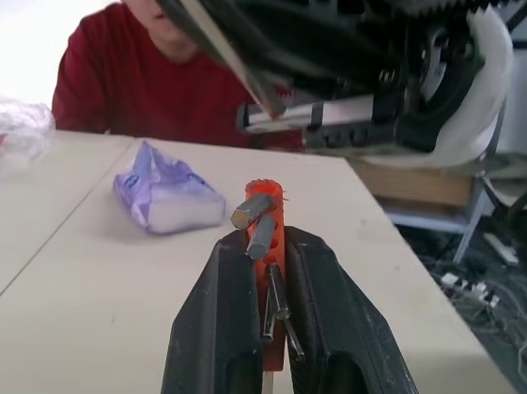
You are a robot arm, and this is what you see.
The purple packet is roughly 99mm across.
The range from the camera to the red shirt is 757mm.
